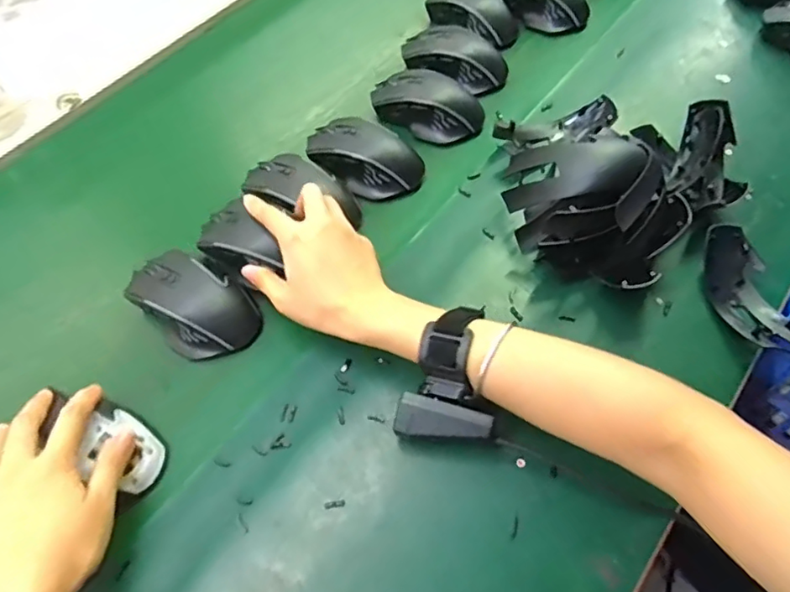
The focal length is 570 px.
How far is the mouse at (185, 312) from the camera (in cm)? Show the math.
Opposite edges: (154, 258), (239, 351)
Physical size ≈ 10.5 cm
Apparent size = √((239 − 154)² + (351 − 258)²) = 126 px
Distance = focal length × physical size ÷ apparent size = 570 × 10.5 ÷ 126 = 47.5 cm
